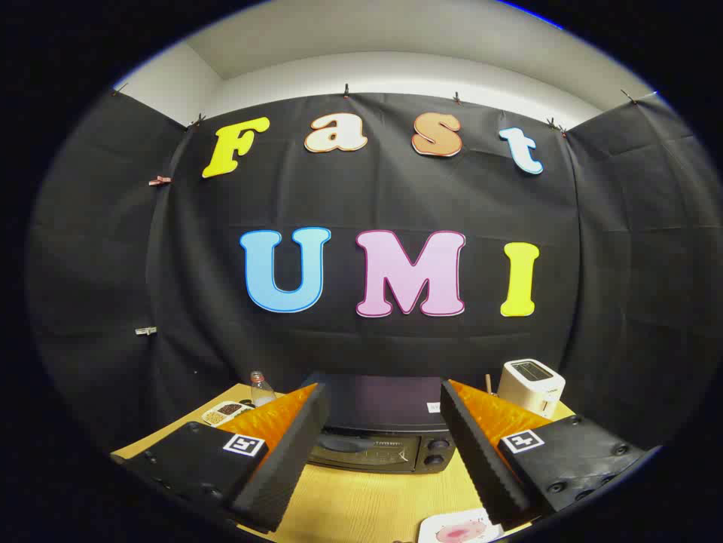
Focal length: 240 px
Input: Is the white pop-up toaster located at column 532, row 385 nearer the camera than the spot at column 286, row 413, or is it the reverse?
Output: The spot at column 286, row 413.
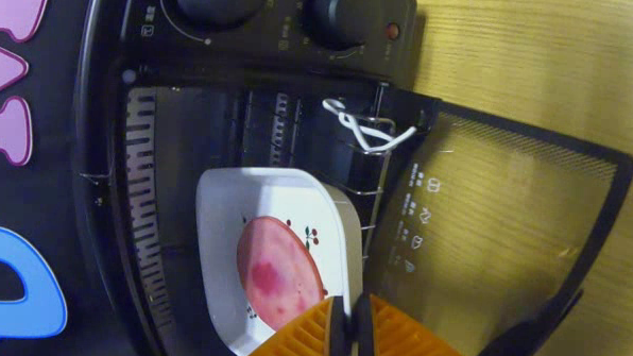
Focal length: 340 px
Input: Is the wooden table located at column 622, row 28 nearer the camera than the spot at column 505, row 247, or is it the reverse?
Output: The wooden table located at column 622, row 28.
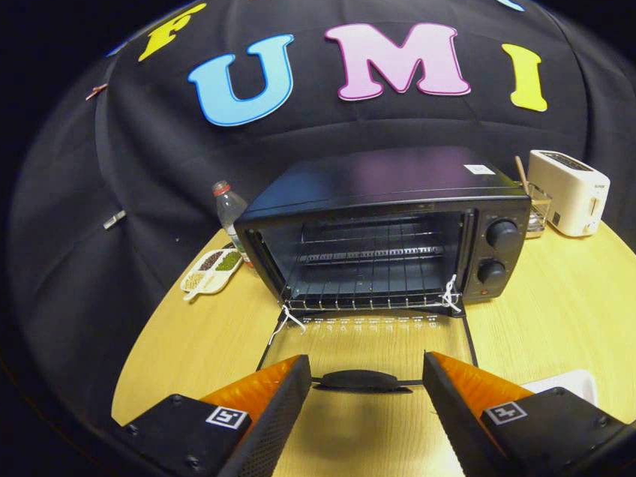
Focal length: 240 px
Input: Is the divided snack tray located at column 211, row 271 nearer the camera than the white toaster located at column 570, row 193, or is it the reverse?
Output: The white toaster.
